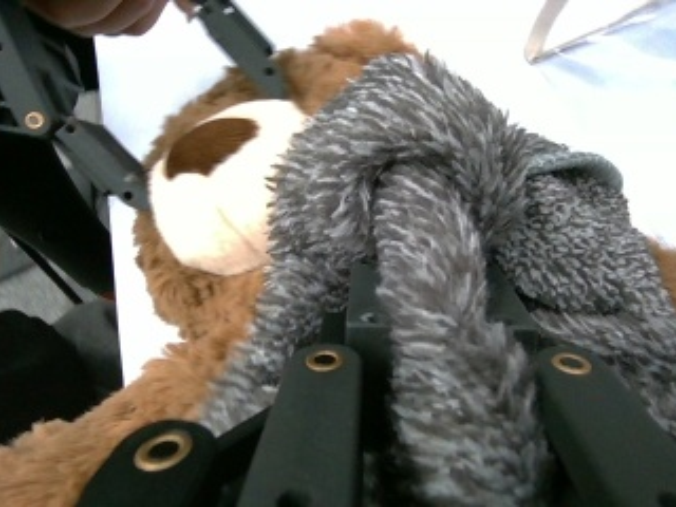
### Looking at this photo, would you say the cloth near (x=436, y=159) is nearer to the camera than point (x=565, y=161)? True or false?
True.

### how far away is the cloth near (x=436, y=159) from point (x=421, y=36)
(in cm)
24.7 centimeters.

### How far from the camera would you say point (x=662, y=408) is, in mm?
84 millimeters.

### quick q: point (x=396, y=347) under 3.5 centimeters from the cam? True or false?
False.

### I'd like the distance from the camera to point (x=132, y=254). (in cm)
28.4 centimeters.

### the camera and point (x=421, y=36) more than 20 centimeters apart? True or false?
True.

